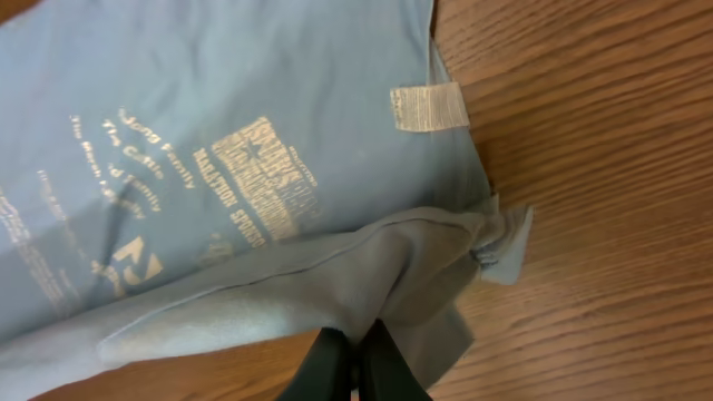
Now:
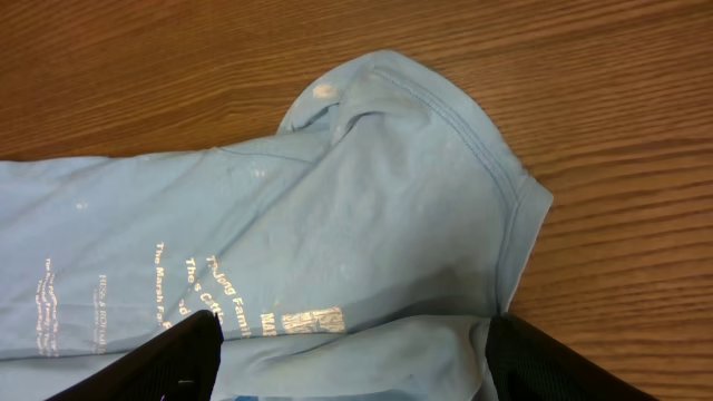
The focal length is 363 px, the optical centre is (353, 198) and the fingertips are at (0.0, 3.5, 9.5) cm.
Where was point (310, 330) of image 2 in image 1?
[245, 152]
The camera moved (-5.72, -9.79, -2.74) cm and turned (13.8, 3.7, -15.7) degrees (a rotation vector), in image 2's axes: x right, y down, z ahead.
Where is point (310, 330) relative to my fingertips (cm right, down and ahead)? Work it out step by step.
Same point in image 1: (245, 152)
Lens distortion: small
Without the rotation = (245, 152) rotated by (-13.8, -3.7, 15.7) degrees = (225, 208)
Disparity in y = 208 - 330 = -122 px
Pixels from centre = 208 - 198 = 10 px
Depth = (focal length × move down - pixels from centre × move ahead) / disparity = (363 × (-9.79) - 10 × (-2.74)) / (-122) = (-3553.77 - (-27.4)) / (-122) = -3526.37 / (-122) = 28.9 cm
Right of the camera = (x - centre x) × depth / focal length = (310 - 353) × 28.9 / 363 = -3.4 cm
Down from the camera = (y - centre y) × depth / focal length = (330 - 198) × 28.9 / 363 = 10.5 cm
From the fingertips = (right, down, depth) - fingertips = (-3.4, 10.5, 28.9) - (0.0, 3.5, 9.5) = (-3.4, 7.0, 19.4) cm
If I closed now, would that point be between the fingertips? no
